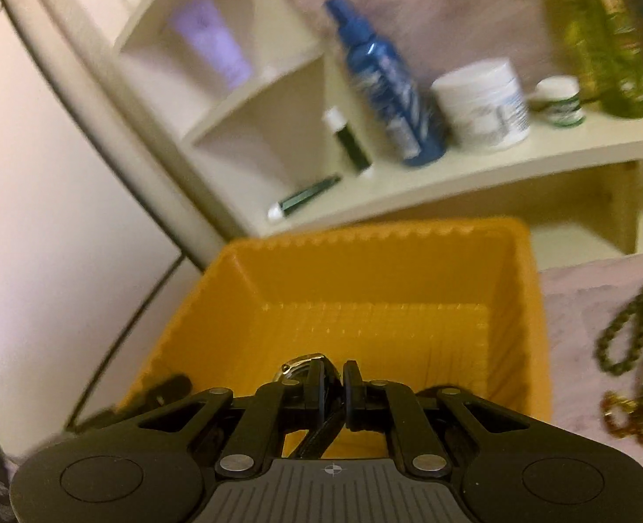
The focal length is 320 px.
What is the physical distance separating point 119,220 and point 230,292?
0.817 feet

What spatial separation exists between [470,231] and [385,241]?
6.4 cm

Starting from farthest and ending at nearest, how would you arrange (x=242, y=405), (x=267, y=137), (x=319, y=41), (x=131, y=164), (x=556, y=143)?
(x=131, y=164)
(x=267, y=137)
(x=319, y=41)
(x=556, y=143)
(x=242, y=405)

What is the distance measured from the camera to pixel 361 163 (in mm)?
286

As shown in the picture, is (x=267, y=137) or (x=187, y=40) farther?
(x=267, y=137)

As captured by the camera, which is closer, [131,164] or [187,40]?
[187,40]

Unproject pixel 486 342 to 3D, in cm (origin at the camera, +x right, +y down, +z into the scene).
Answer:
(11.7, 5.6, 20.7)

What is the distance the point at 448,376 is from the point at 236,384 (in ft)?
0.601

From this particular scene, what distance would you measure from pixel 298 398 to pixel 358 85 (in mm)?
223

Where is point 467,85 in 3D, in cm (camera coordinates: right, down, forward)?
(9.4, -11.8, 17.9)

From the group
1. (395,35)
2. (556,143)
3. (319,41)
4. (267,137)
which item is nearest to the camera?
(556,143)

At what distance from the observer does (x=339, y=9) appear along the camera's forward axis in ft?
0.615

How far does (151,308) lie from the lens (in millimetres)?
429

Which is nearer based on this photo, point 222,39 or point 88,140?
point 222,39

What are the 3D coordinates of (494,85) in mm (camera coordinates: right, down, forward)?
(112, -119, 173)

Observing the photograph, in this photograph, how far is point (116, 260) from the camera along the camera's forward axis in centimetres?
39.9

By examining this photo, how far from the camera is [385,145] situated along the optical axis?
29.9cm

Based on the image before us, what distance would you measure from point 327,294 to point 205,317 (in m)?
0.111

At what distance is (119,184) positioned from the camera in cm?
41.2

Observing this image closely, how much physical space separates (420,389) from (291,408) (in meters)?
0.154

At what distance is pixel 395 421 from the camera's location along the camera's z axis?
2.69 inches

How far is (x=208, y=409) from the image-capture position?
0.074 metres

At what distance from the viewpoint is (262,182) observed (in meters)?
0.344
